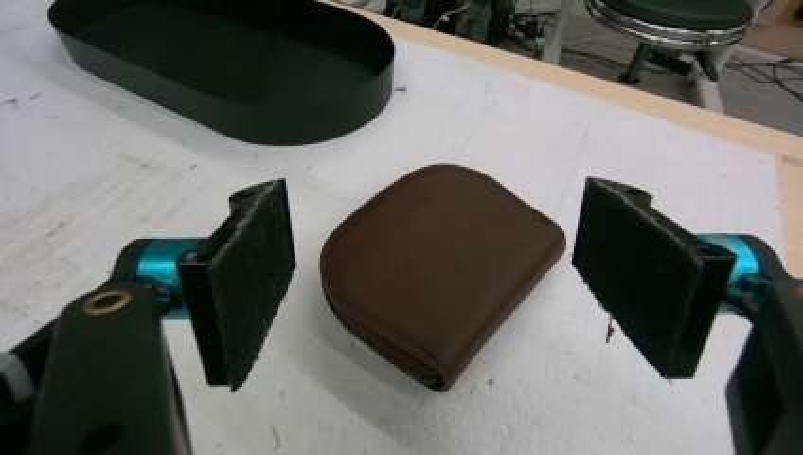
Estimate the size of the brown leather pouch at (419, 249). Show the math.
True span ~ 8.2 cm
Edge pixels: (366, 204), (502, 319)
Span in pixels = sqrt((502 - 366)**2 + (319 - 204)**2) = 178 px
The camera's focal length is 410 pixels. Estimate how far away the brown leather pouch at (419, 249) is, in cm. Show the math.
Distance = focal length * true span / span in pixels = 410 * 8.2 / 178 = 18.9 cm
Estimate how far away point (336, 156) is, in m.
0.267
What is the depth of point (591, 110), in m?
0.315
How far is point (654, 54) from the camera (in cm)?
167.4
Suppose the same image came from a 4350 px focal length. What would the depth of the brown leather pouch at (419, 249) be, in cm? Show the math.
Distance = focal length * true span / span in pixels = 4350 * 8.2 / 178 = 200.4 cm
